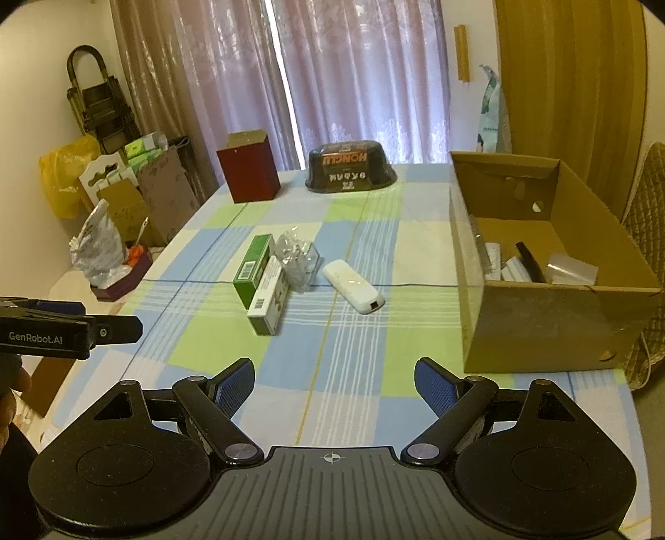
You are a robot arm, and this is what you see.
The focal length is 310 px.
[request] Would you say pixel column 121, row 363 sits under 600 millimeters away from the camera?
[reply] yes
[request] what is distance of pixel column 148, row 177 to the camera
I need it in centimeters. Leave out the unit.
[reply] 110.2
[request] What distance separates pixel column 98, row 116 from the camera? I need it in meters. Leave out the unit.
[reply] 1.281
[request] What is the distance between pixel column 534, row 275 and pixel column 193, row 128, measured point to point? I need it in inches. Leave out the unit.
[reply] 74.0
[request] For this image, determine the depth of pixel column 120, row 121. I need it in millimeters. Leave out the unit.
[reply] 1482
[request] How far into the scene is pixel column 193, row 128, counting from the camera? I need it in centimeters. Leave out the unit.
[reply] 155.5
